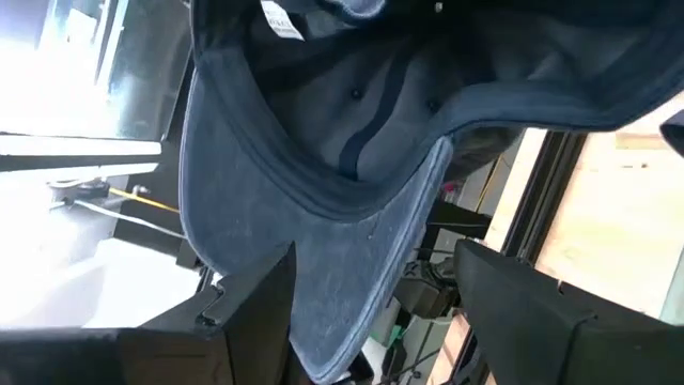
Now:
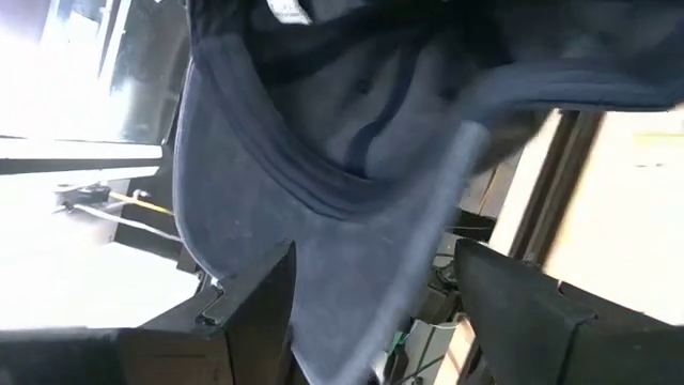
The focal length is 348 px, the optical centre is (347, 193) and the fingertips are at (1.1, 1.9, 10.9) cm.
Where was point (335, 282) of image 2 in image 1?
[327, 277]
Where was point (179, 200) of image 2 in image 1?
[184, 201]
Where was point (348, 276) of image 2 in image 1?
[340, 271]
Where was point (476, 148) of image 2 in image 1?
[445, 161]
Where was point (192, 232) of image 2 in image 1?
[196, 231]
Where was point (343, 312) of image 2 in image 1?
[335, 304]
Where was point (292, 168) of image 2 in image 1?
[288, 171]
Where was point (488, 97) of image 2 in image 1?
[459, 115]
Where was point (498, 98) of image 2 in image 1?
[467, 117]
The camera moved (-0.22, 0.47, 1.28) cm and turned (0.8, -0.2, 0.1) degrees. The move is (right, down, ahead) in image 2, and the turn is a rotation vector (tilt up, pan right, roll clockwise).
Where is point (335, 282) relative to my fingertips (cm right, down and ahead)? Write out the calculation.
Match in image 1: (327, 277)
Lens distortion: small
Without the rotation = (327, 277) rotated by (-0.8, 0.2, -0.1) degrees = (328, 282)
Disparity in x = 328 − 335 = -7 px, too small to triangulate
Estimated depth ≈ 15.7 cm
Right of the camera = (x − centre x) × depth ÷ focal length = (335 − 347) × 15.7 ÷ 348 = -0.5 cm
Down from the camera = (y − centre y) × depth ÷ focal length = (282 − 193) × 15.7 ÷ 348 = 4.0 cm
From the fingertips = (right, down, depth) − fingertips = (-0.5, 4.0, 15.7) − (1.1, 1.9, 10.9) = (-1.6, 2.1, 4.8) cm
Would the fingertips close on that exact spot? no
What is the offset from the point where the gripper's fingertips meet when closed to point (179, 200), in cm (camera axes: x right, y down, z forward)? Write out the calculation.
Match in image 1: (184, 201)
Lens distortion: small
Without the rotation = (184, 201) rotated by (-0.8, 0.2, -0.1) degrees = (185, 206)
Disparity in x = 185 − 179 = 6 px, too small to triangulate
Estimated depth ≈ 21.1 cm
Right of the camera = (x − centre x) × depth ÷ focal length = (179 − 347) × 21.1 ÷ 348 = -10.2 cm
Down from the camera = (y − centre y) × depth ÷ focal length = (200 − 193) × 21.1 ÷ 348 = 0.4 cm
From the fingertips = (right, down, depth) − fingertips = (-10.2, 0.4, 21.1) − (1.1, 1.9, 10.9) = (-11.3, -1.5, 10.2) cm
Would the fingertips close on that exact spot? no
